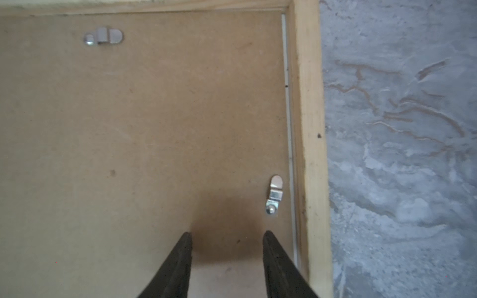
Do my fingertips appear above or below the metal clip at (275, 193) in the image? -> Below.
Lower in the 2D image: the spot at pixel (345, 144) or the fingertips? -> The fingertips.
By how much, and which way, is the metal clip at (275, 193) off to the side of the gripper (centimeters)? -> Right: 3.1 cm.
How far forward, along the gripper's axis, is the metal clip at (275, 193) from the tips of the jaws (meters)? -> 0.018 m.
